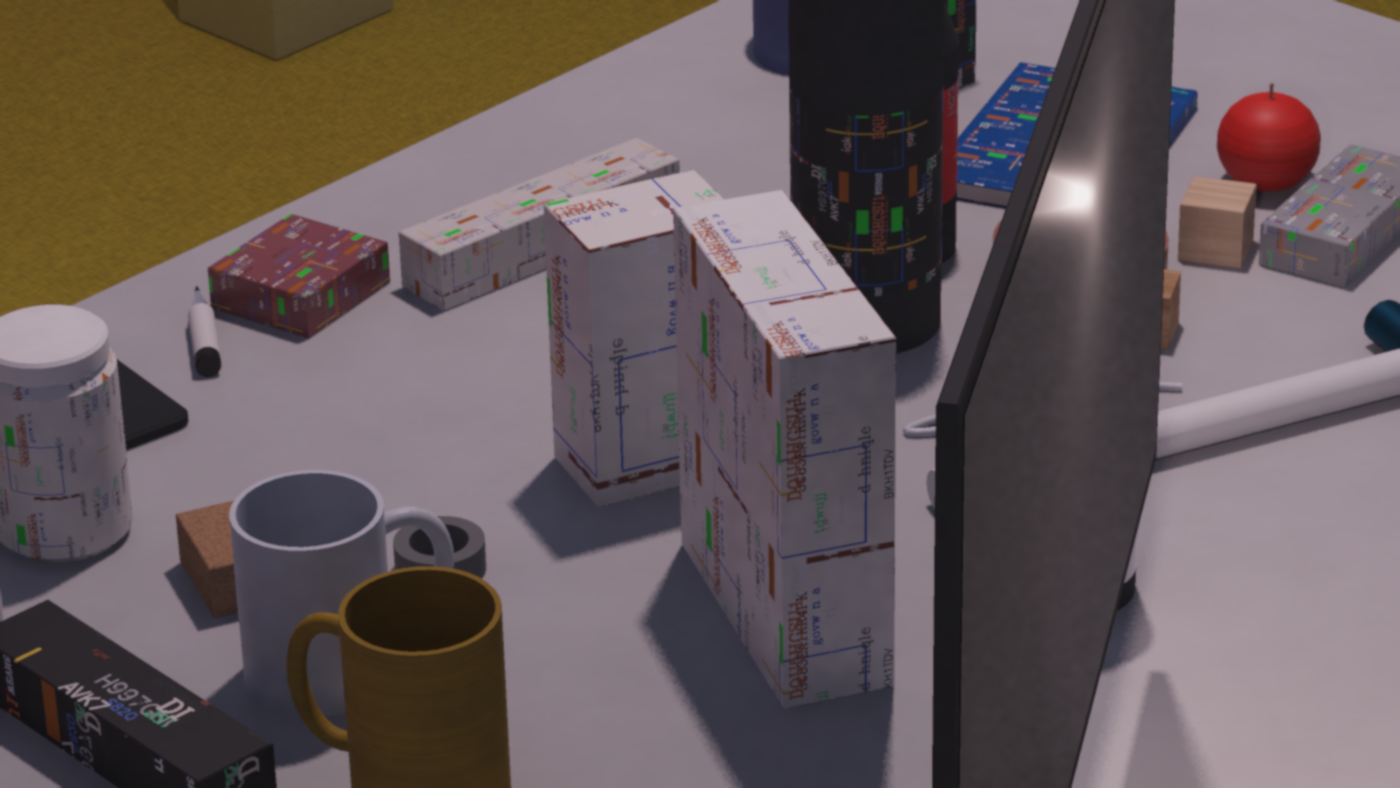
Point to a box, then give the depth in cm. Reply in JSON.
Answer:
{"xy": [299, 275], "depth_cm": 243.3}

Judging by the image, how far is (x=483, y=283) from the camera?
2463 mm

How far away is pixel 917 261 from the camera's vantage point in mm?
2373

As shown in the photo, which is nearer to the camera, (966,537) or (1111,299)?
(966,537)

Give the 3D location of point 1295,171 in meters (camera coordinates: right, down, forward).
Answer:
(0.365, -0.137, 2.536)

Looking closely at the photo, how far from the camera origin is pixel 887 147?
232.6cm

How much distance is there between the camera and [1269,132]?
252.6 cm

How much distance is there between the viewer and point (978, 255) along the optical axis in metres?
2.50

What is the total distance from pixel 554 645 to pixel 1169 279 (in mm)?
475

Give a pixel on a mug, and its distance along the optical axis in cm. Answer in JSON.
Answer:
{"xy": [414, 681], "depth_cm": 193.2}

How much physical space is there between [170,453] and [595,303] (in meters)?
0.28

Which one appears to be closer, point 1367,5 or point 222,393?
point 222,393

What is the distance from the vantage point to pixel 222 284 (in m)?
2.44

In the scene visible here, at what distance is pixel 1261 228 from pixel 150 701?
0.79m

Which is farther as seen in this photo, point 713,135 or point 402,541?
point 713,135

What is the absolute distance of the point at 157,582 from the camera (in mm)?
2197

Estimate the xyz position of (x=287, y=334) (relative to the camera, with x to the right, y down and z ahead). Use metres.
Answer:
(-0.242, -0.035, 2.430)

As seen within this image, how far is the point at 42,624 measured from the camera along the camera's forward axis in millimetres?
2093

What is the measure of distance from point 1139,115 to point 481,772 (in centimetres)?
44.6
